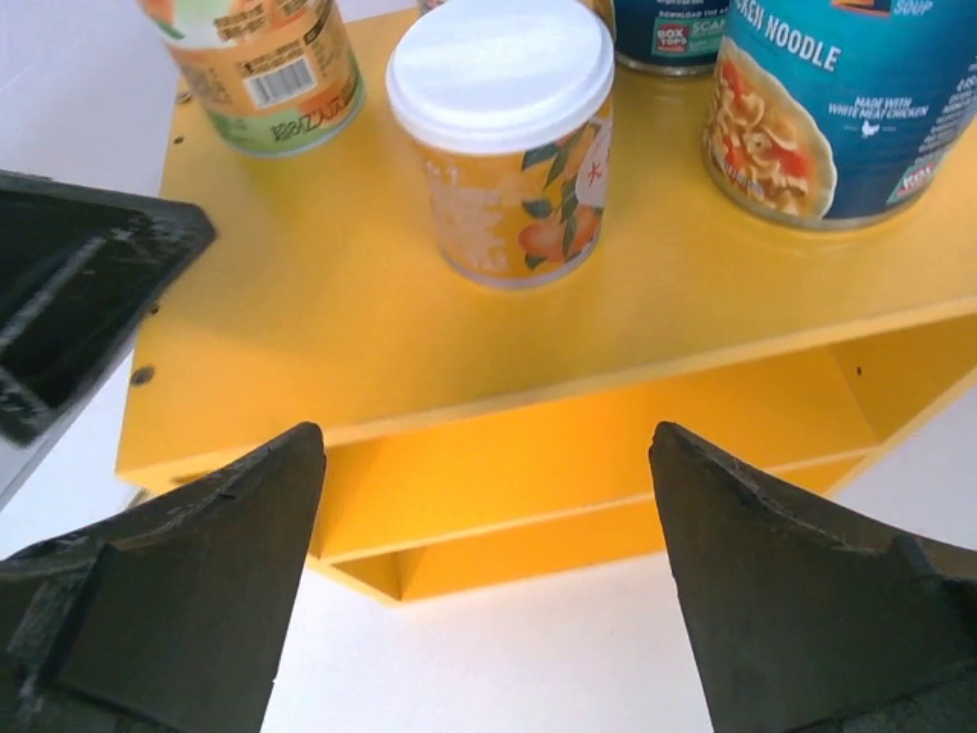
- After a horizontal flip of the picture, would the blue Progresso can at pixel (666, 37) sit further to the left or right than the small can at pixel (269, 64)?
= left
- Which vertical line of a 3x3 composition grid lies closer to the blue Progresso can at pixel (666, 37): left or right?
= right
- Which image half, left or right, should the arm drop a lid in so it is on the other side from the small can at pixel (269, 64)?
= right
